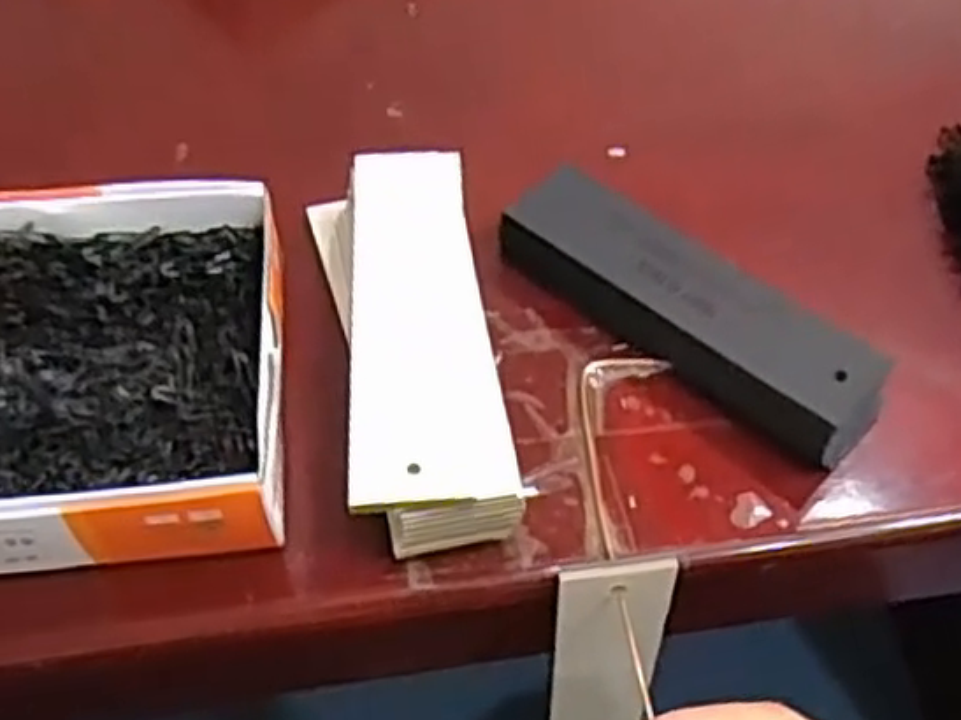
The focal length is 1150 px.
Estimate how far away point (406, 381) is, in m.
0.320
